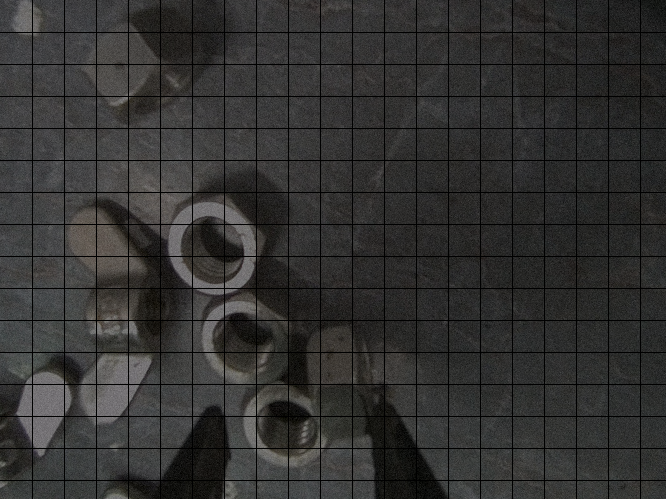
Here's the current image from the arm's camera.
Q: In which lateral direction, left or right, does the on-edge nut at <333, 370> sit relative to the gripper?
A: right
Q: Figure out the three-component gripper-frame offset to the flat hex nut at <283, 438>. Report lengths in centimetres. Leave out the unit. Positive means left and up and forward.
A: [+0, -2, +1]
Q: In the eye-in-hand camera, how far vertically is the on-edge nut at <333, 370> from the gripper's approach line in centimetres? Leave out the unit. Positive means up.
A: +1
